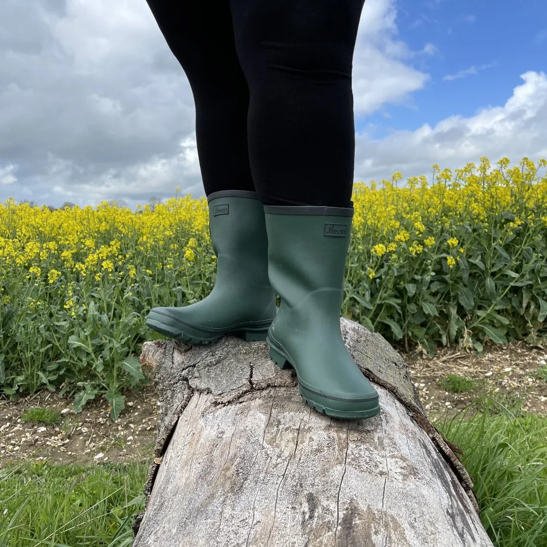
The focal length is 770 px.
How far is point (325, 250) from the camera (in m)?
1.143
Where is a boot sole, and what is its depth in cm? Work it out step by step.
Location: (203, 339)
Endpoints: (146, 324), (265, 337)
Size in the image = √((265 − 146)² + (337 − 324)²) = 120 px
Physical size ≈ 21.6 cm
Depth = focal length × physical size / size in the image = 770 × 21.6 / 120 = 138.6 cm
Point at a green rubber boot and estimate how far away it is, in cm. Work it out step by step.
Location: (315, 308)
Endpoints: (297, 206), (335, 415)
Size in the image = √((335 − 297)² + (415 − 206)²) = 212 px
Physical size ≈ 31.6 cm
Depth = focal length × physical size / size in the image = 770 × 31.6 / 212 = 114.8 cm
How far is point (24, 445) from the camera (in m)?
2.065
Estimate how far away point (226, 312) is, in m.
1.383
